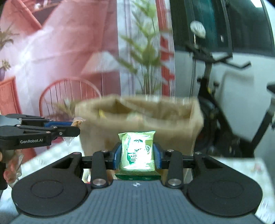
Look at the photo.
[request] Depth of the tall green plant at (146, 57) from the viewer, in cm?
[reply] 72.8 cm
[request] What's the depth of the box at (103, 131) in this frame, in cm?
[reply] 25.5 cm
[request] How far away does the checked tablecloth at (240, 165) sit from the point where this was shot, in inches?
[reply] 12.9 in
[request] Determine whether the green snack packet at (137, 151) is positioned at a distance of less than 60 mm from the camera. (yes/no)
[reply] no
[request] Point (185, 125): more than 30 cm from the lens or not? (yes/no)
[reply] no
